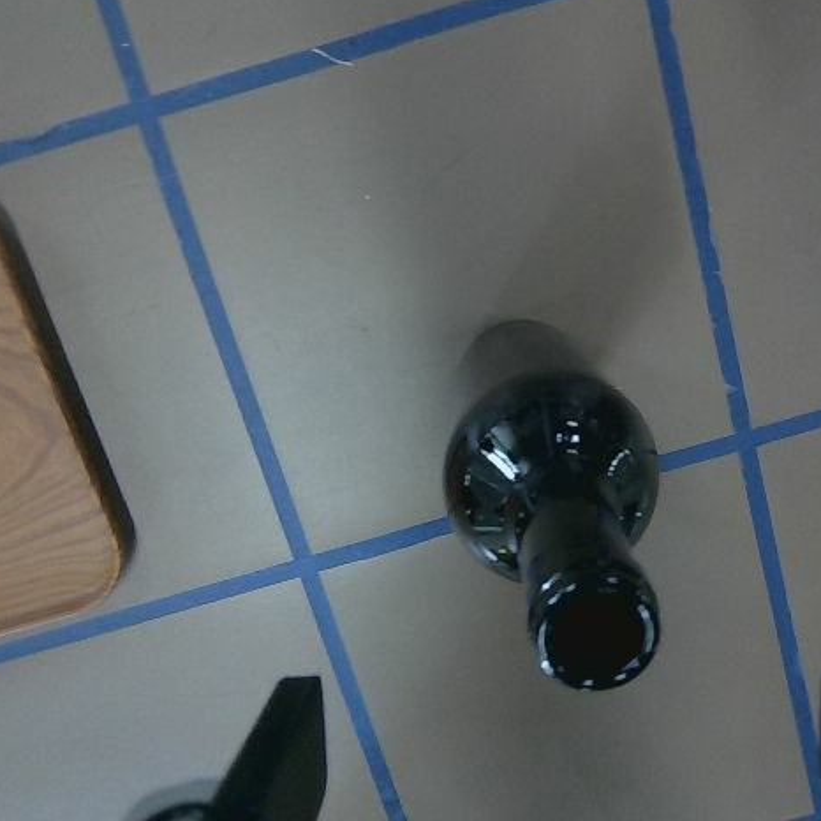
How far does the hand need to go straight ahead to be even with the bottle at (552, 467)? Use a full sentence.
Ignoring sideways offset, the bottle at (552, 467) is ahead of the fingertips along the approach axis by 88 mm.
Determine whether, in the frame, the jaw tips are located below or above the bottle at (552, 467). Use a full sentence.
The jaw tips appear below the bottle at (552, 467) in the frame.
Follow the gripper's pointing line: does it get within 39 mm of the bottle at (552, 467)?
yes
